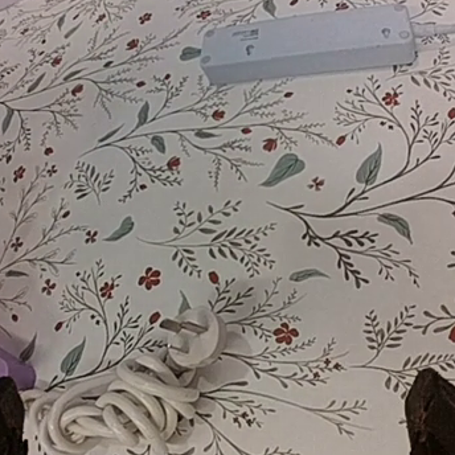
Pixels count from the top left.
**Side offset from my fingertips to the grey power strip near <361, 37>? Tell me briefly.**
About 4.5 inches right, I think.

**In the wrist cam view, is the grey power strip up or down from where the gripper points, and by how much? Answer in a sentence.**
I'd say 1.9 inches up.

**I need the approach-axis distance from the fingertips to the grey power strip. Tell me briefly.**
10.3 inches more.

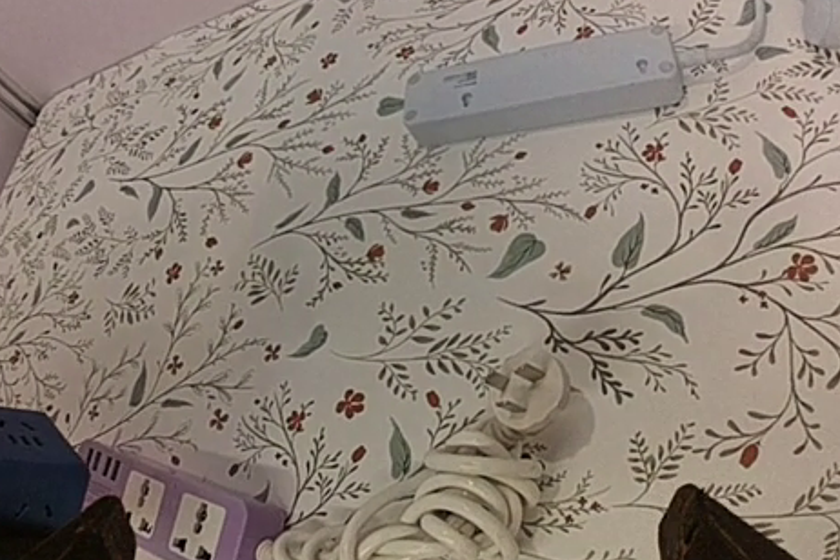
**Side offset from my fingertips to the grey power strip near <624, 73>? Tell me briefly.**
About 5.2 inches right, I think.

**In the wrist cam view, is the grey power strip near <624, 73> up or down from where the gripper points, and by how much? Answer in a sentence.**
I'd say 0.9 inches up.

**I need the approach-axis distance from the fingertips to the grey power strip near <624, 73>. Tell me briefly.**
10.5 inches more.

